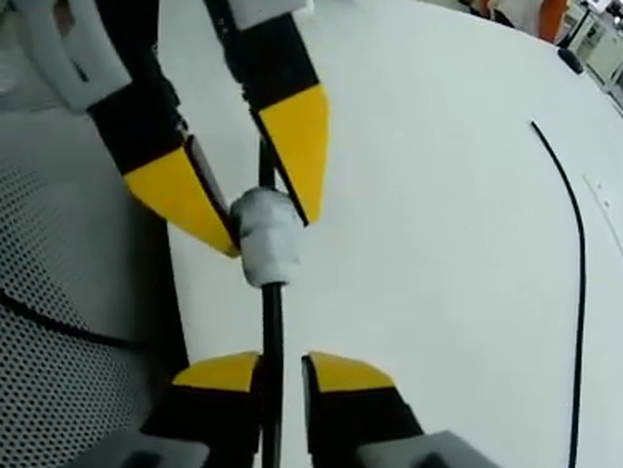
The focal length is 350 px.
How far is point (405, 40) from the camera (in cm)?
46.3
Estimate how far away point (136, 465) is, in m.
0.05
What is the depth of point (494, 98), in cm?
43.5
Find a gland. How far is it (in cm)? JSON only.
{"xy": [264, 234], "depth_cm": 10.6}
